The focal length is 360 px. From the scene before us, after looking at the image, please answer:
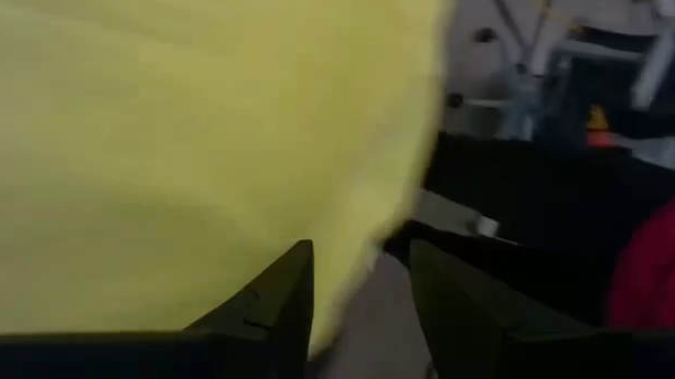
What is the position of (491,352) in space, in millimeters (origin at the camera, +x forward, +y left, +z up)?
(60, -26, -28)

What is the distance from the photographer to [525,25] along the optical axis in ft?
6.553

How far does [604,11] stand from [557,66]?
1.994 meters

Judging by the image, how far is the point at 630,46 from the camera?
1205 mm

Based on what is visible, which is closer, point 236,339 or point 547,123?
point 236,339

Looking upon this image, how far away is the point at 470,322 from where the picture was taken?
0.219 feet

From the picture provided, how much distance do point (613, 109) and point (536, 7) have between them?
1050mm

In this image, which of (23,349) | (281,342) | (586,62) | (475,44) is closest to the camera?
(23,349)

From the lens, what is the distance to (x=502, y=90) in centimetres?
188.0

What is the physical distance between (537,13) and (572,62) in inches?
36.72

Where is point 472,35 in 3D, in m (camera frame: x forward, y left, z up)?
(1.680, -0.635, 0.723)

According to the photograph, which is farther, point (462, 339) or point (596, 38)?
point (596, 38)

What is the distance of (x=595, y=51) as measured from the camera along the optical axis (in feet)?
4.159

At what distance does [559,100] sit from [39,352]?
5.512 ft

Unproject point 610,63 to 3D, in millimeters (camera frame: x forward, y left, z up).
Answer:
(1244, -952, 440)

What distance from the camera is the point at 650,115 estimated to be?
4.046 feet

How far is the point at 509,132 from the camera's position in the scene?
1.836 metres

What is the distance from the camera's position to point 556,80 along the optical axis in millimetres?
1421

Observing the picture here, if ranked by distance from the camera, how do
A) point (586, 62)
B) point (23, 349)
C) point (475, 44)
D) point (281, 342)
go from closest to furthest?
point (23, 349) → point (281, 342) → point (586, 62) → point (475, 44)

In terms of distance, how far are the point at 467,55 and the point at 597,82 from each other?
549mm

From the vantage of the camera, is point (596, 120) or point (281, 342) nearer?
point (281, 342)

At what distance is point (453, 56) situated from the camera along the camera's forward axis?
5.274ft
